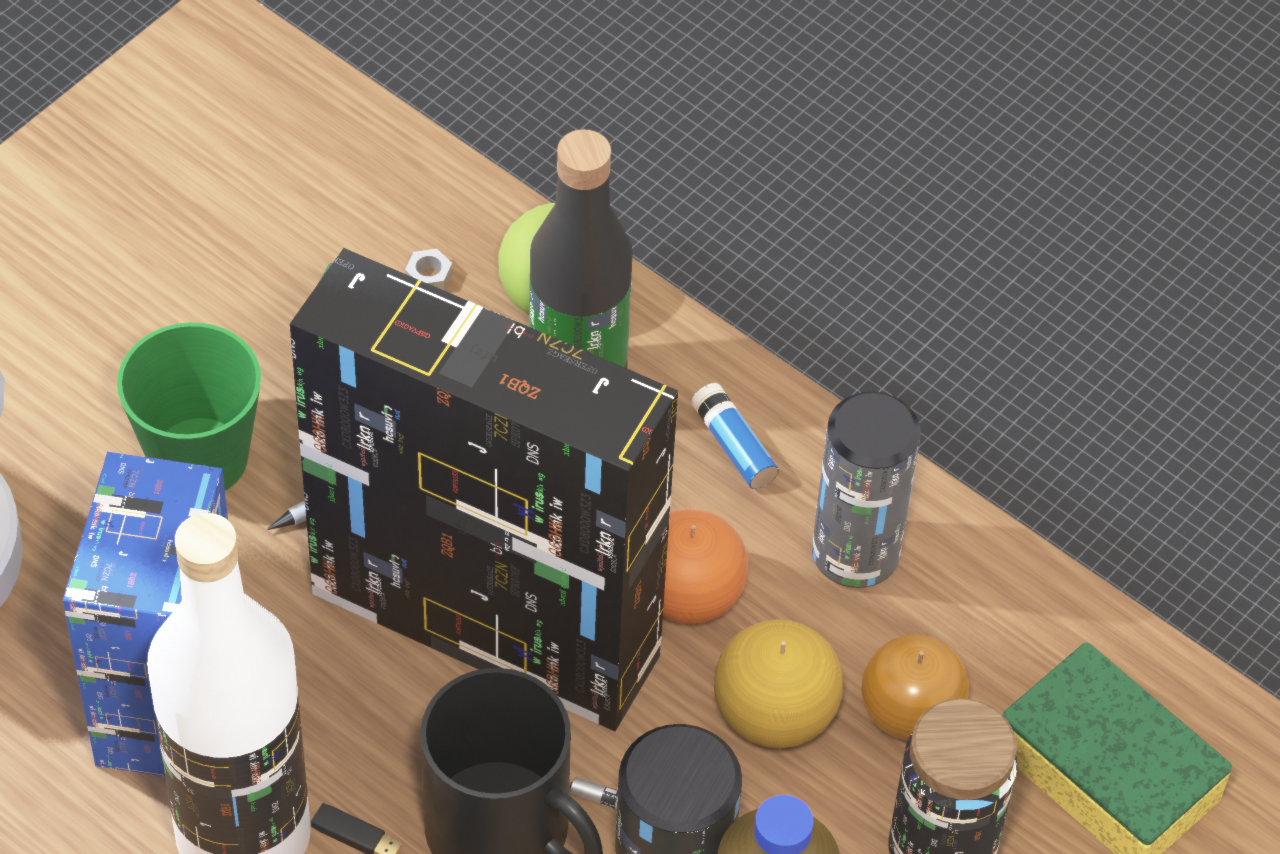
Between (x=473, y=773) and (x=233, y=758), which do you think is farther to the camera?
(x=473, y=773)

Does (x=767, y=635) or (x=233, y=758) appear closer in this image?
(x=233, y=758)

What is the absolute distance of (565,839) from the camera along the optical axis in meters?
1.976

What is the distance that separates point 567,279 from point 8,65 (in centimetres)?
130.0

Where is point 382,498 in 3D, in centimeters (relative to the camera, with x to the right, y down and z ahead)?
(-14.3, 4.0, 194.2)

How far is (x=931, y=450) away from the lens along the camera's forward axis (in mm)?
2972

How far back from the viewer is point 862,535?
2.031m

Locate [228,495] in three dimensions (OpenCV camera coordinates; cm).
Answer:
(-24.7, 4.1, 210.6)

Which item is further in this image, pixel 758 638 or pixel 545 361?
pixel 758 638

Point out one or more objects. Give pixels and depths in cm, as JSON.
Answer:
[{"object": "USB stick", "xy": [353, 831], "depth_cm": 196.8}, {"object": "box", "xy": [483, 484], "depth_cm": 187.9}]

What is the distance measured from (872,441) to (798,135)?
1.218 meters

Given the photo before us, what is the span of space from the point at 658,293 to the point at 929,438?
816mm

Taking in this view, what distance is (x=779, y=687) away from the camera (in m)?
1.967

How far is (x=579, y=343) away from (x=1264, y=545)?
1.034 m

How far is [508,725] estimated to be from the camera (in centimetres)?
196.6

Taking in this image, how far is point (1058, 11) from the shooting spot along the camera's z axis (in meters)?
3.262

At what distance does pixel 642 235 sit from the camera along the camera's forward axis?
3095 mm

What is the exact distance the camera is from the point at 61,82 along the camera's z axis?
10.419 ft
